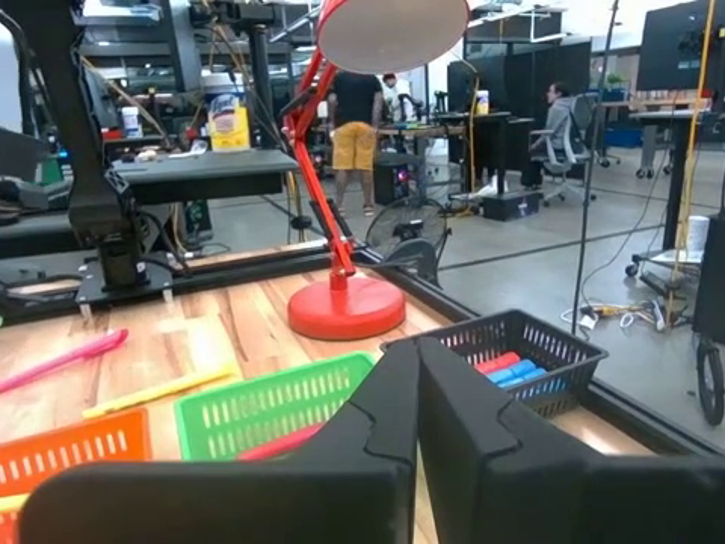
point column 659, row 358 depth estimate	2.01 meters
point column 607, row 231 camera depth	3.69 meters
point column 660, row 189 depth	4.56 meters
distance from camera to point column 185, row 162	1.17 meters
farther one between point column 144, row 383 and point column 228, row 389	point column 144, row 383
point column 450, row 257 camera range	3.44 meters
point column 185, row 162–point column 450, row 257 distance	2.50 meters
